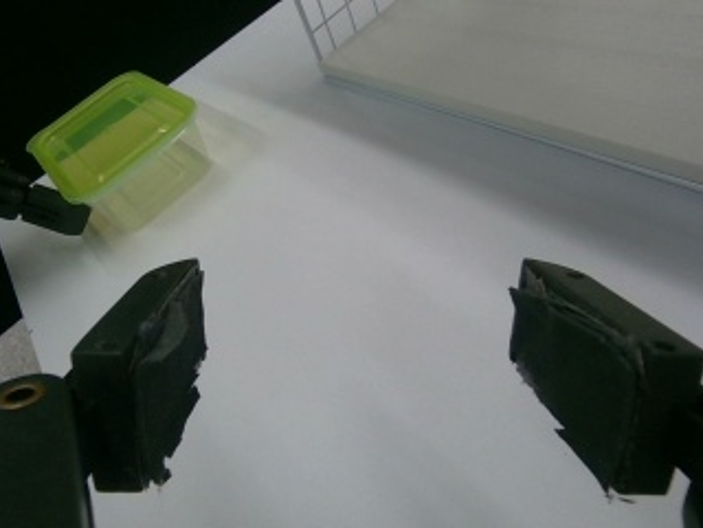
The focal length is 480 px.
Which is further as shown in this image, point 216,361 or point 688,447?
point 216,361

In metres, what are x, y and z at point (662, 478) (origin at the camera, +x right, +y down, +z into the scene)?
(0.048, 0.033, 0.077)

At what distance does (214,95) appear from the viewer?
1.381 feet

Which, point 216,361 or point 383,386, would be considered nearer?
point 383,386

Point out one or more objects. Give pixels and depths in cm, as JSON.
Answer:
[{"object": "container", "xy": [115, 130], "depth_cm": 37.0}]

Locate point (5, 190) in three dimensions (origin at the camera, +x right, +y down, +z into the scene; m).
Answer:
(-0.233, -0.050, 0.303)

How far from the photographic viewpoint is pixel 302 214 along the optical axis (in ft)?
0.955

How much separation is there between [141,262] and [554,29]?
300 millimetres

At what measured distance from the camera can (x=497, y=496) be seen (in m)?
0.170

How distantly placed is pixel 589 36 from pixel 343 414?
253 millimetres

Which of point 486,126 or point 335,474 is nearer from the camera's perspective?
point 335,474

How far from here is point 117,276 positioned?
311 mm

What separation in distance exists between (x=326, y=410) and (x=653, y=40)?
0.842ft

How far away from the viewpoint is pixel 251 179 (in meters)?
0.329

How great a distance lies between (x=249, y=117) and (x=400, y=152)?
0.485 feet

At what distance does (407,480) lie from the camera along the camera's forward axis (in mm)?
182

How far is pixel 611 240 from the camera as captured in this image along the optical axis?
216 mm

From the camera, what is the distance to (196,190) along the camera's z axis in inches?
13.44
